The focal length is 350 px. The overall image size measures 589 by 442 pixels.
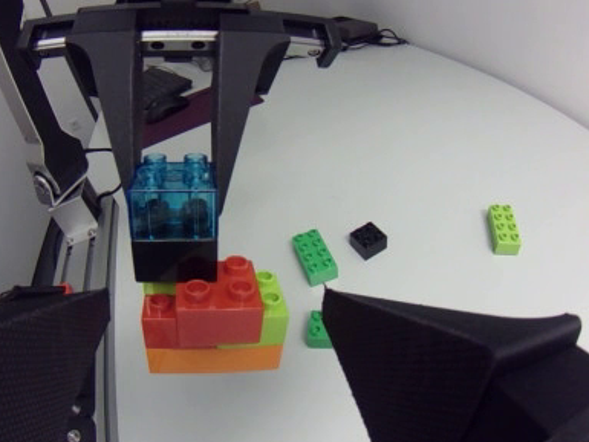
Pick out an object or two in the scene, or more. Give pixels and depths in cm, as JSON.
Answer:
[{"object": "blue brick", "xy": [170, 204], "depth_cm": 11.2}, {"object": "small black brick", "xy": [367, 237], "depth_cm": 37.9}]

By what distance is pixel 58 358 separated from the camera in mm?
66

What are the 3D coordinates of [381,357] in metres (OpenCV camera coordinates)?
(0.022, 0.032, 0.076)

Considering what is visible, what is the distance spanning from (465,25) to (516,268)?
679 mm

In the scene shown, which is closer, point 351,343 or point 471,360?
point 471,360

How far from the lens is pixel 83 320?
3.25 inches

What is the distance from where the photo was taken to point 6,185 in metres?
1.368

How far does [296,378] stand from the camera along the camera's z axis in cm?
29.3

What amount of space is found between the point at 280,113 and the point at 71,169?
0.434m

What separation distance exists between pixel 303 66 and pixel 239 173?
0.515 m

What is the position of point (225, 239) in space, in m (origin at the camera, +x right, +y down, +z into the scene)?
(-0.089, 0.024, 0.445)

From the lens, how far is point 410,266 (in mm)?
366

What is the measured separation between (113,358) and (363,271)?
0.287 metres

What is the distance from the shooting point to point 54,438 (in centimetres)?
5.8

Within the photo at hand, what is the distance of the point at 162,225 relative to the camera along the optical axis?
115 millimetres

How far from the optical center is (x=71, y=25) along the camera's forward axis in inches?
4.76

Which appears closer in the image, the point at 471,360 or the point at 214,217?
the point at 471,360

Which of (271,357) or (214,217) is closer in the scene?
(214,217)
